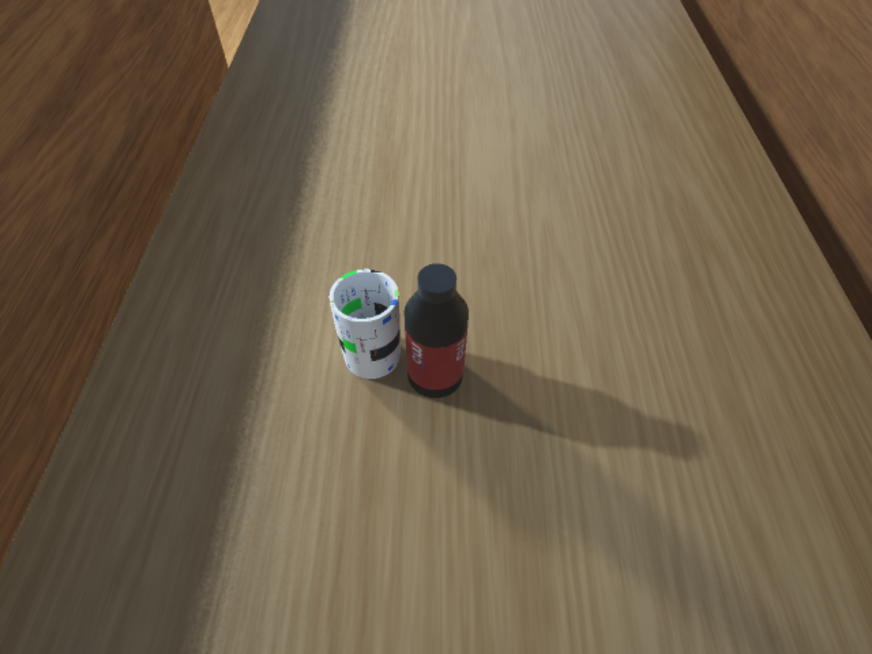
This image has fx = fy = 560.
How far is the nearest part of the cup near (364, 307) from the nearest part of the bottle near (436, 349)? 0.9 cm.
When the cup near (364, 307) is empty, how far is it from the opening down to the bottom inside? 8.9 cm.
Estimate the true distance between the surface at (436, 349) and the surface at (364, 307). 10.6 cm.
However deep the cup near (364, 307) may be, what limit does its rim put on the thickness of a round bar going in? 5.2 cm.
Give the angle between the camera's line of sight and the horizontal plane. 53 degrees.
